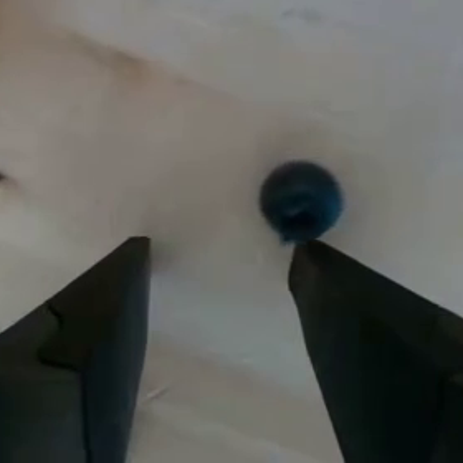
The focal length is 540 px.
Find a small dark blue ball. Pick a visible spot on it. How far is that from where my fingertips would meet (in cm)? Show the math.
Where the fingertips would meet: pixel (227, 259), depth ~ 10.9 cm
Small dark blue ball: pixel (300, 199), depth ~ 9.9 cm
Ahead = object depth - fingertip depth = 9.9 - 10.9 = -1.0 cm
Right of the fingertips ~ 1.3 cm
Down from the fingertips ~ -1.3 cm
Straight-line distance = sqrt(ahead**2 + right**2 + down**2) = sqrt((-1.0)**2 + 1.3**2 + (-1.3)**2) = 2.1 cm
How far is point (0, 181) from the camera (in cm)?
10.7
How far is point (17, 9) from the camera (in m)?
0.101
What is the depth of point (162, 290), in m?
0.109
